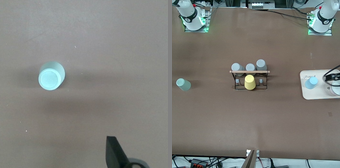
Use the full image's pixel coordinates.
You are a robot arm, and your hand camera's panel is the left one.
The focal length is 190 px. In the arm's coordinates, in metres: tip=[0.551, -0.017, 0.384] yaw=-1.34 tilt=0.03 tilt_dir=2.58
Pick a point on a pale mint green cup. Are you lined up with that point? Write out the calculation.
Pale mint green cup: at (51, 77)
Going straight down, the gripper lands at: (62, 78)
Error right in the image ≈ -0.028 m
Error up in the image ≈ 0.010 m
Image right, in the arm's axes = (cos(yaw), sin(yaw)) = (cos(-1.34), sin(-1.34)) = (0.229, -0.973)
Image up, in the arm's axes = (-sin(yaw), cos(yaw)) = (0.973, 0.229)
Move = error right · image right + error up · image up = -0.028 · (0.229, -0.973) + 0.010 · (0.973, 0.229) = (0.003, 0.030) m
Goal = tip + move = (0.551, -0.017) + (0.003, 0.030) = (0.554, 0.013) m
Distance to move = √(0.003² + 0.030²) = 0.030 m
Lined up (within 0.02 m)? 0.030 ≥ 0.02, so no
